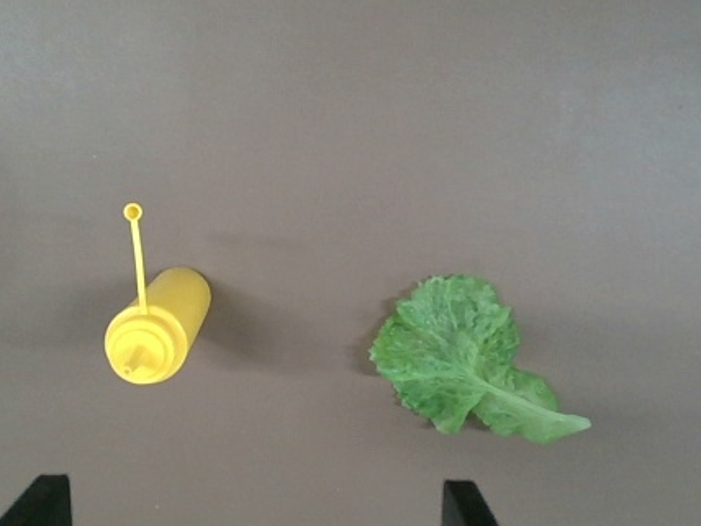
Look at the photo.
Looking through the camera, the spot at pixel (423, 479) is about 21.0 inches away.
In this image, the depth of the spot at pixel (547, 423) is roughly 19.2 inches.
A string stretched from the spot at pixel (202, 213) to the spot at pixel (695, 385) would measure 16.6 inches.
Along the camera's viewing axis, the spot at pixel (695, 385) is 21.0 inches out.
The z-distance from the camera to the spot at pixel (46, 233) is 18.8 inches.
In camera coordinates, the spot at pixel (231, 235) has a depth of 19.2 inches.
